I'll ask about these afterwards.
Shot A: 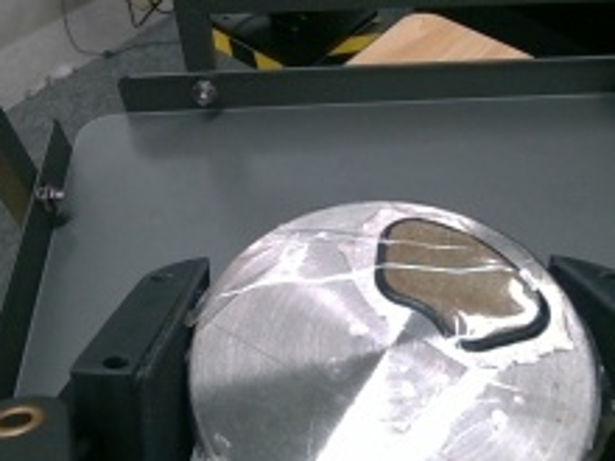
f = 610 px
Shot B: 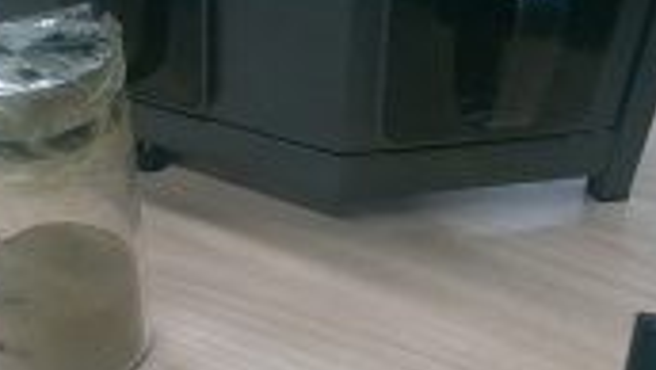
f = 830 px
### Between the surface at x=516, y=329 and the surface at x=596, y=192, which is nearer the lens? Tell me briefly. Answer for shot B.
Going with the surface at x=516, y=329.

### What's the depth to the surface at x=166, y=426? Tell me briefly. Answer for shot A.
About 7.6 centimetres from the camera.

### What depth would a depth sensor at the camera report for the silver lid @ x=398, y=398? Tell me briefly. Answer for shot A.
Approximately 7.5 centimetres.

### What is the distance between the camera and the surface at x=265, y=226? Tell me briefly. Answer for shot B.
That's 33.7 centimetres.

